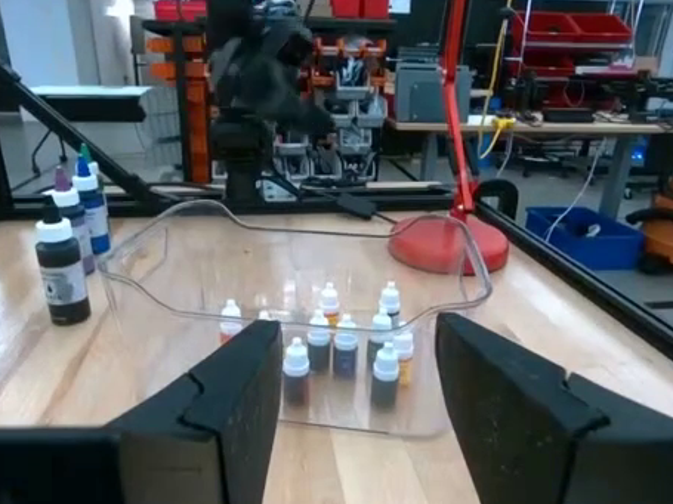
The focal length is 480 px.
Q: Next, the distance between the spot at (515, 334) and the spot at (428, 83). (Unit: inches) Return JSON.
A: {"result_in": 83.7}
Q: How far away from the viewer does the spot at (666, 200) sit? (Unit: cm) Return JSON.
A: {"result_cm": 265.5}
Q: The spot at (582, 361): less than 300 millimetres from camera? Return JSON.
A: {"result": false}
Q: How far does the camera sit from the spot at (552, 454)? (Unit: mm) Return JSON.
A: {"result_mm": 64}
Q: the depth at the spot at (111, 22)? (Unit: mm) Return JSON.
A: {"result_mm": 4294}
